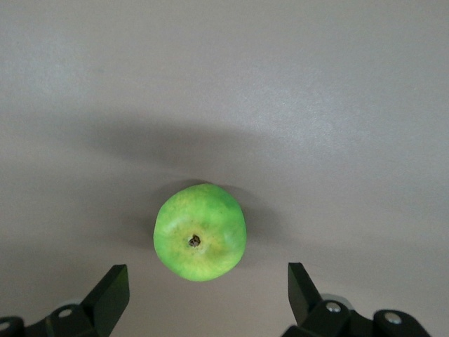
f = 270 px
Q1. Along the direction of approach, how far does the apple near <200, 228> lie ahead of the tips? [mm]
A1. Approx. 35 millimeters

